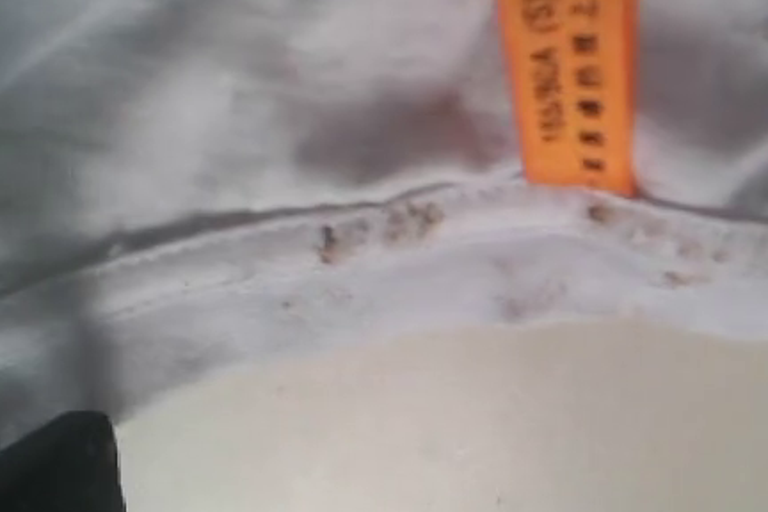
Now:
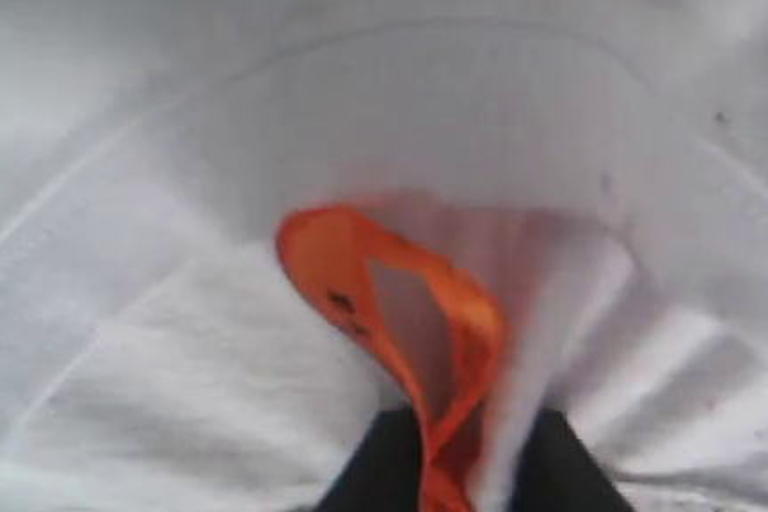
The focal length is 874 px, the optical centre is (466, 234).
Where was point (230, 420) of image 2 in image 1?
[244, 118]
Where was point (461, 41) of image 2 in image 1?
out of view
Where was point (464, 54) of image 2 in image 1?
out of view
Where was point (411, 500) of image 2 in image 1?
on the gripper
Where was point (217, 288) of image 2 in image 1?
out of view
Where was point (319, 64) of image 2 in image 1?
out of view
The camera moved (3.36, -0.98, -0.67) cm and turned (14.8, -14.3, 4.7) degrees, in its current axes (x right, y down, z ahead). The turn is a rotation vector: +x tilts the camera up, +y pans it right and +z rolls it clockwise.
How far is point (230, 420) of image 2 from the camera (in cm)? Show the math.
Same point in image 1: (244, 118)
Lens distortion: small
With the camera's turn undone = (244, 118) rotated by (-14.8, 14.3, -4.7) degrees = (468, 355)
Parallax in x = 468 - 230 = 238 px
Pixels from centre = 468 - 466 = 2 px
Depth = (focal length * move right - pixels from centre * move ahead) / parallax = (874 * 3.36 - 2 * (-0.67)) / 238 = (2936.64 - (-1.34)) / 238 = 2937.98 / 238 = 12.3 cm
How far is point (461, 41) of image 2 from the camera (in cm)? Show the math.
Same point in image 1: out of view, so can't triangulate
Depth by eye ≈ 10.8 cm
